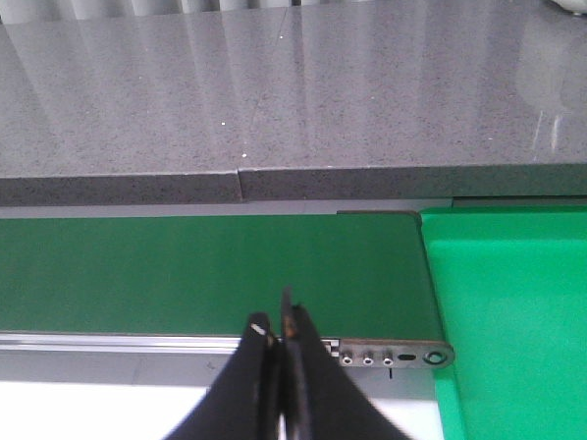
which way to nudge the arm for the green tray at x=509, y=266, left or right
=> right
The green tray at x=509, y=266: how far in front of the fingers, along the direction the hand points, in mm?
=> ~344mm
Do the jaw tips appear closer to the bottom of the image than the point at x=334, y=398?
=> no
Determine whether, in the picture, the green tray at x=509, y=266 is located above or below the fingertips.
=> above
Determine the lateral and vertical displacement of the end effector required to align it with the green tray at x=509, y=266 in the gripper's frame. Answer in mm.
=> right: 236mm / down: 149mm
